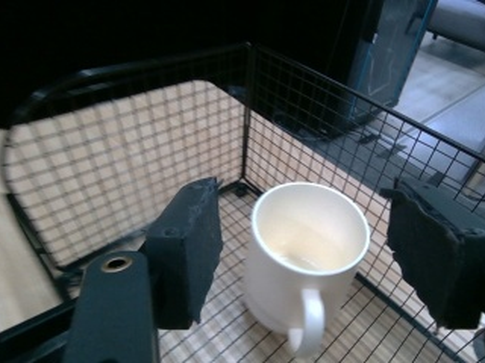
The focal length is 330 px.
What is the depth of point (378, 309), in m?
0.288
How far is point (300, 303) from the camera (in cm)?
20.6
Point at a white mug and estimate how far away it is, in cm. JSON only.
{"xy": [311, 232], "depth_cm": 27.1}
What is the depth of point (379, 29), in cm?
136.0
